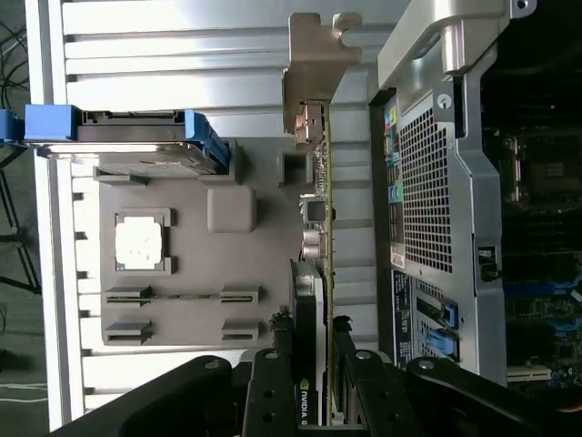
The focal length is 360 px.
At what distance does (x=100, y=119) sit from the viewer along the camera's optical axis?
0.21 m

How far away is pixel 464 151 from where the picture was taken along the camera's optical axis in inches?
8.35

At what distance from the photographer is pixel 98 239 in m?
0.36

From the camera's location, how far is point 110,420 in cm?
7.6

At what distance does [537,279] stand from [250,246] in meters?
0.29

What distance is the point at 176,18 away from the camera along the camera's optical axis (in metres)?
0.36

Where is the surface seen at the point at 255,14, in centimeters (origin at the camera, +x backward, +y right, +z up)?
(-36.0, -3.5, 21.2)

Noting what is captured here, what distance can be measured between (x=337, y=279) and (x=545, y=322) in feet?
0.69

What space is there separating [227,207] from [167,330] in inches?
7.91

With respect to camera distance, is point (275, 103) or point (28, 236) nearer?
point (275, 103)

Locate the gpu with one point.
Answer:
(326, 181)

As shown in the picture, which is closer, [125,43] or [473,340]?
[473,340]

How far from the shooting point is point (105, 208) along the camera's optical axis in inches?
13.93

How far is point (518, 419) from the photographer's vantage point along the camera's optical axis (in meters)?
0.08

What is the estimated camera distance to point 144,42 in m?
0.36

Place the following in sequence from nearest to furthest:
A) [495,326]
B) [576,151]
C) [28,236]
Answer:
[495,326]
[576,151]
[28,236]

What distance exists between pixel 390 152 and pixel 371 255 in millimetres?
104

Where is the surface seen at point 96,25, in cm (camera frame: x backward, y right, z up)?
(-36.0, -19.6, 20.1)
